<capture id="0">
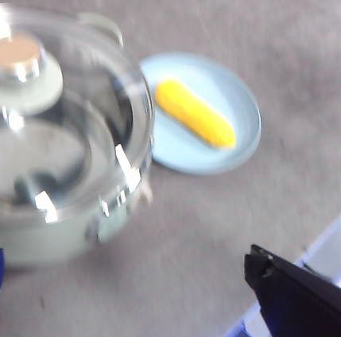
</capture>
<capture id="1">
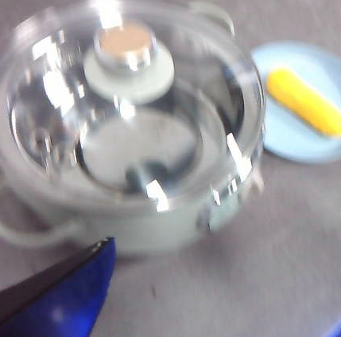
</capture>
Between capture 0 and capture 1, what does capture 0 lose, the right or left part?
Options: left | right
left
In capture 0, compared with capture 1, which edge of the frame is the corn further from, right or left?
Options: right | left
right
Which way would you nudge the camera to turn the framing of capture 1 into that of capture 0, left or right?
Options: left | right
right
